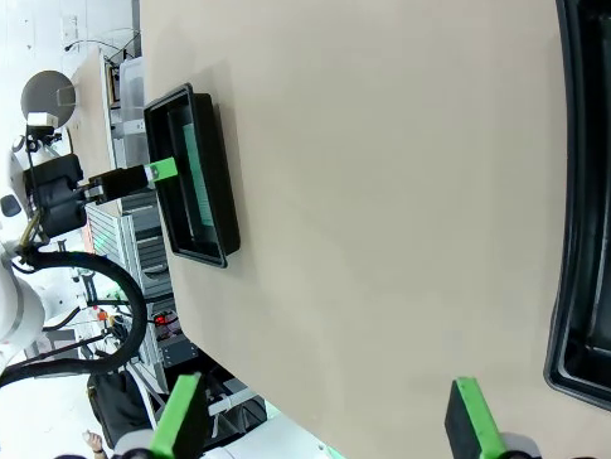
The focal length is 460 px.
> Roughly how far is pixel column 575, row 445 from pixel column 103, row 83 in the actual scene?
approx. 59.6 inches
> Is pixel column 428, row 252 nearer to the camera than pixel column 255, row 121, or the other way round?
pixel column 428, row 252
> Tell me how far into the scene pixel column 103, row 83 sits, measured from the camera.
approx. 52.3 inches
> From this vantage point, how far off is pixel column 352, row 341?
approx. 14.2 inches
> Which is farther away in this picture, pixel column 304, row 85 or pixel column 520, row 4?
pixel column 304, row 85
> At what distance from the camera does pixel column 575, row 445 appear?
approx. 8.2 inches
